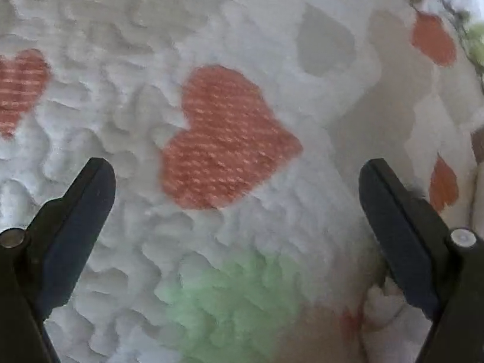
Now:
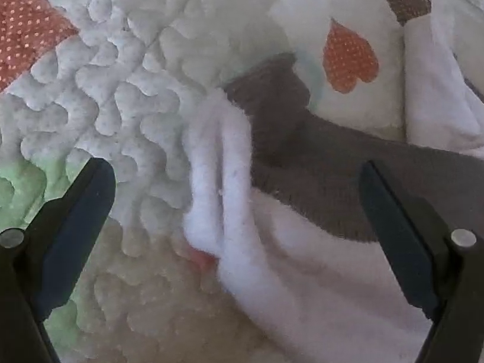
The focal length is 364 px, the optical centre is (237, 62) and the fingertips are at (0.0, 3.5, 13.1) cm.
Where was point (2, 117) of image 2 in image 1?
[244, 215]
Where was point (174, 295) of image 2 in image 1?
[327, 353]
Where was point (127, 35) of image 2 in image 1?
[328, 155]
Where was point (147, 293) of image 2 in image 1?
[310, 351]
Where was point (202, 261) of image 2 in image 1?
[348, 329]
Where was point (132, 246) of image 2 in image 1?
[312, 317]
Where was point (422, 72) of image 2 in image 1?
out of view
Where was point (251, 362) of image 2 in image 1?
out of view
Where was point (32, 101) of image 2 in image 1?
[267, 204]
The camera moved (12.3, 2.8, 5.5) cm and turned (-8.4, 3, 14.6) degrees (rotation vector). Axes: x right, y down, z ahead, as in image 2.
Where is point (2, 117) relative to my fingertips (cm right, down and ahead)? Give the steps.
Same point in image 1: (244, 215)
Lens distortion: too large to triangulate
Depth by eye: about 14.8 cm
Right of the camera: about -11.4 cm
Down from the camera: about 2.7 cm
Offset = (right, down, depth) - fingertips = (-11.4, 2.7, 14.8) - (0.0, 3.5, 13.1) = (-11.4, -0.8, 1.7) cm
If I closed now, would that point be between the fingertips? no
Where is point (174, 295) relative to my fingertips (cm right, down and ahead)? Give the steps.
Same point in image 1: (327, 353)
Lens distortion: too large to triangulate
Depth by eye: about 15.1 cm
Right of the camera: about -3.1 cm
Down from the camera: about 11.5 cm
Offset = (right, down, depth) - fingertips = (-3.1, 11.5, 15.1) - (0.0, 3.5, 13.1) = (-3.1, 8.0, 2.0) cm
If I closed now, would that point be between the fingertips? no
